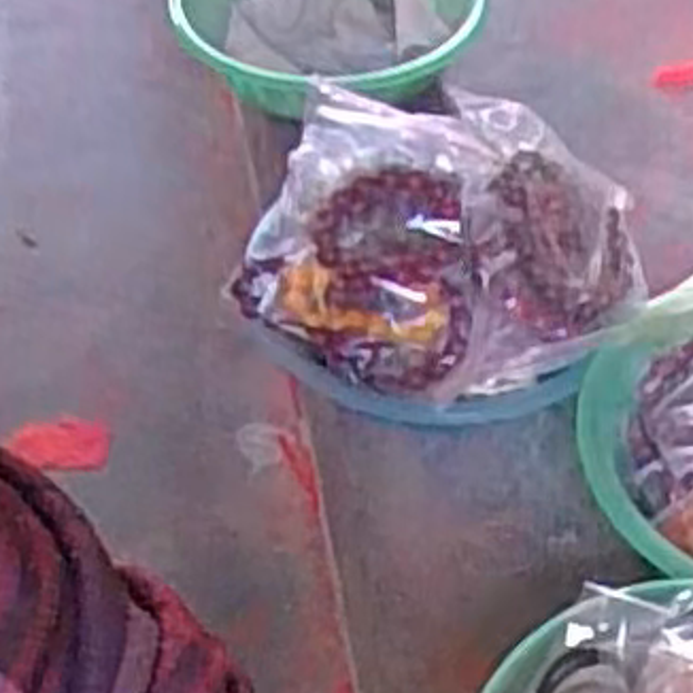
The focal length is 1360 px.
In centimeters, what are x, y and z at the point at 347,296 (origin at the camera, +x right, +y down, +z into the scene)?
(0.1, -2.9, 79.8)

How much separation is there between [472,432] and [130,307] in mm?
528

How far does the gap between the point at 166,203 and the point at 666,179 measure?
0.517m

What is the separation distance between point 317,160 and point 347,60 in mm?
277

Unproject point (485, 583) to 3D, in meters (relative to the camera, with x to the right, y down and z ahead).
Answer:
(0.082, 0.139, 0.787)

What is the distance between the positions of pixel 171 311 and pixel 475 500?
483 millimetres

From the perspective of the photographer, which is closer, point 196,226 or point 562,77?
point 562,77

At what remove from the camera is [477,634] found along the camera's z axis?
0.762m

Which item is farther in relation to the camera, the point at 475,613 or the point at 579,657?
the point at 475,613

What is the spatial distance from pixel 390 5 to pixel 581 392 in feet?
1.697

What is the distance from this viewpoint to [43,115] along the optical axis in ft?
4.872

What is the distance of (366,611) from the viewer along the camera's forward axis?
0.799 meters

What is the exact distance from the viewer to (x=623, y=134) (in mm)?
1117

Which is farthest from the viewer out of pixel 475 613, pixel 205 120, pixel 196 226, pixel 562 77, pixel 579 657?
pixel 205 120

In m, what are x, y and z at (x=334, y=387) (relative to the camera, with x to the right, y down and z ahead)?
(-0.007, 0.025, 0.807)

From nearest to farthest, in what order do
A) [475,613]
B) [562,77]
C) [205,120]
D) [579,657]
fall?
1. [579,657]
2. [475,613]
3. [562,77]
4. [205,120]

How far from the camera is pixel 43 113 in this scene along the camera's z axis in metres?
1.487

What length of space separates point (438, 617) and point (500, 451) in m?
0.104

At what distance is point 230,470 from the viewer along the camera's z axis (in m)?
1.127

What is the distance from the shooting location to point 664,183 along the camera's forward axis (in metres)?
1.033

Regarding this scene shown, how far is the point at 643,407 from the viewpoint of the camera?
0.794 m

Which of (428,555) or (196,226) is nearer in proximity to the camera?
(428,555)

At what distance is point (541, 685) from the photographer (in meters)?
0.630
